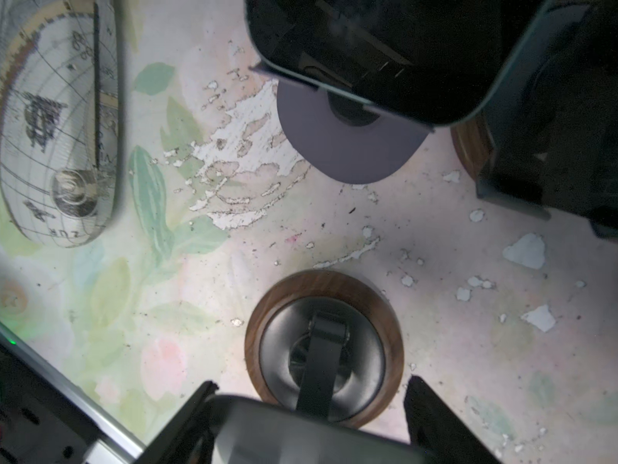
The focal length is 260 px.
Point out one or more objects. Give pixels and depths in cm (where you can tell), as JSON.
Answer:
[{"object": "wooden stand", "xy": [272, 297], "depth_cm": 13.9}, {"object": "phone", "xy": [308, 434]}]

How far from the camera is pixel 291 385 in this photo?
13.5 cm

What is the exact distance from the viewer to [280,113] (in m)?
0.15

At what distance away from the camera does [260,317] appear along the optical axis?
140mm

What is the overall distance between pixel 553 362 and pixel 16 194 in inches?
11.69

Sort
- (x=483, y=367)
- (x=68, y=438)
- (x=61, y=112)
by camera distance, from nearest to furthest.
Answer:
(x=61, y=112), (x=483, y=367), (x=68, y=438)

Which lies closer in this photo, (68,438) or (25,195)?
(25,195)

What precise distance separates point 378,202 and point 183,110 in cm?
12.2

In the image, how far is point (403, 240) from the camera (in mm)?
145

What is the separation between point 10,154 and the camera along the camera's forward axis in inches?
5.08

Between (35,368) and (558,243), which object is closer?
(558,243)

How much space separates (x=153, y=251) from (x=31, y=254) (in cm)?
9.0

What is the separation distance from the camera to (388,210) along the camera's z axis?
0.474 feet

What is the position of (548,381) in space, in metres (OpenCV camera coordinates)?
(0.133, 0.078, 0.143)

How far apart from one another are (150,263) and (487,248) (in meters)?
0.20

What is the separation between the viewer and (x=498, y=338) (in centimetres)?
14.4

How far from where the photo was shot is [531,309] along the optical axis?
14.0cm

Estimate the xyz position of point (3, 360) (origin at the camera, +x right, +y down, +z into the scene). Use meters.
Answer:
(-0.215, 0.084, 0.178)
